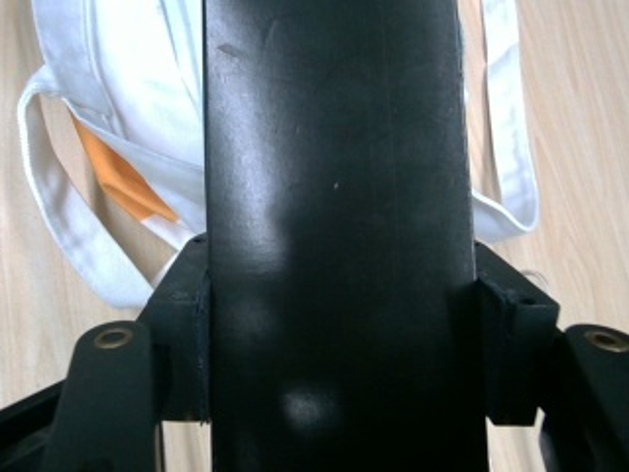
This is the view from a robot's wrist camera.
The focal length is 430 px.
(1) please estimate depth for the black slab at (x=337, y=197)
Give it in millimeters. Format: JSON
Solution: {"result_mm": 79}
(2) please estimate depth for the spot at pixel (x=360, y=185)
Give it in millimeters. Format: JSON
Solution: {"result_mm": 79}
(3) please estimate depth for the spot at pixel (x=236, y=50)
Give it in millimeters. Format: JSON
Solution: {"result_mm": 79}
(4) please estimate depth for the spot at pixel (x=276, y=447)
Give it in millimeters. Format: JSON
Solution: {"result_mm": 77}
(5) please estimate depth for the spot at pixel (x=545, y=260)
Give it in millimeters. Format: JSON
Solution: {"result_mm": 330}
(6) please estimate depth for the spot at pixel (x=42, y=124)
Give it in millimeters. Format: JSON
Solution: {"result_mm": 197}
(7) hey which is further back, the spot at pixel (x=195, y=207) or the spot at pixel (x=425, y=91)
Format: JSON
Solution: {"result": "spot at pixel (x=195, y=207)"}
